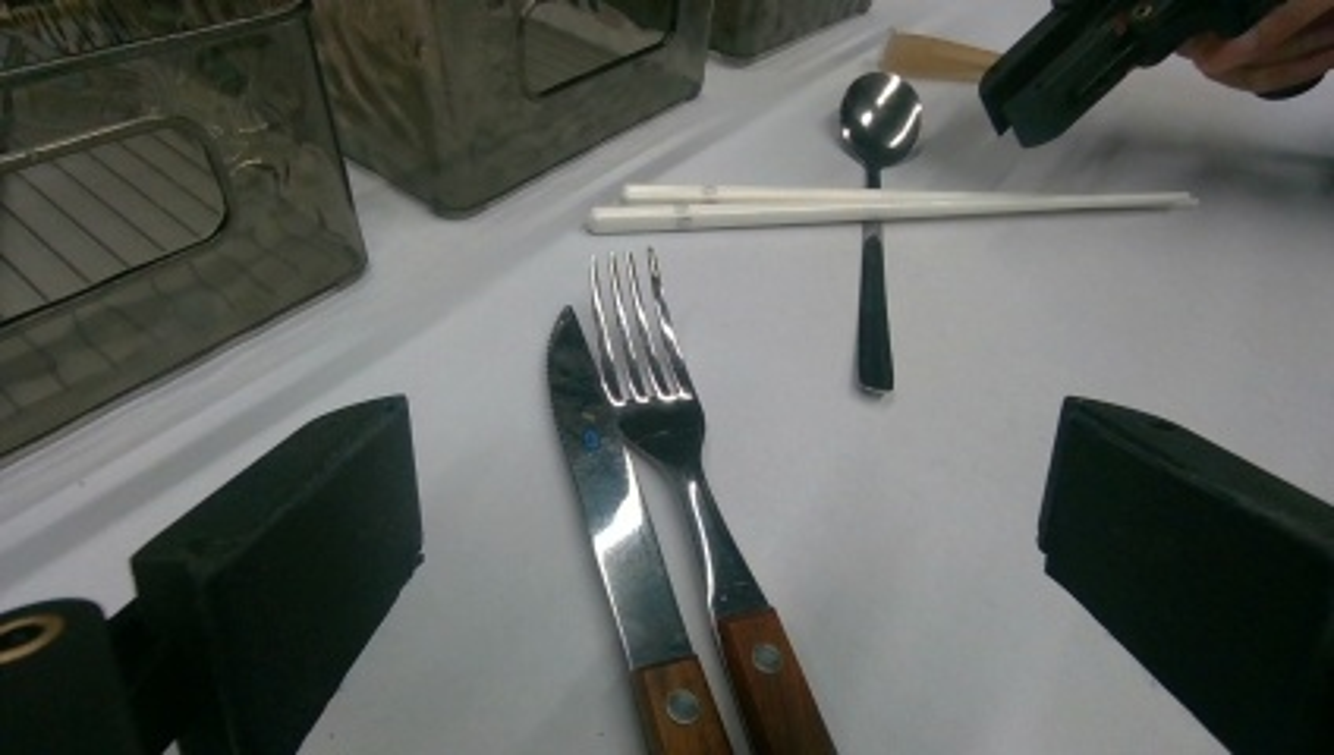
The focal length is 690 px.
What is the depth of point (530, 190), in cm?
24.7
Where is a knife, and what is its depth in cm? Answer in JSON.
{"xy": [674, 699], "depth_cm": 12.5}
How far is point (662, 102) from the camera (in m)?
0.290
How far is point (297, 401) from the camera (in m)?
0.175
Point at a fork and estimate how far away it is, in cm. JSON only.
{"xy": [646, 385], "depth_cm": 18.6}
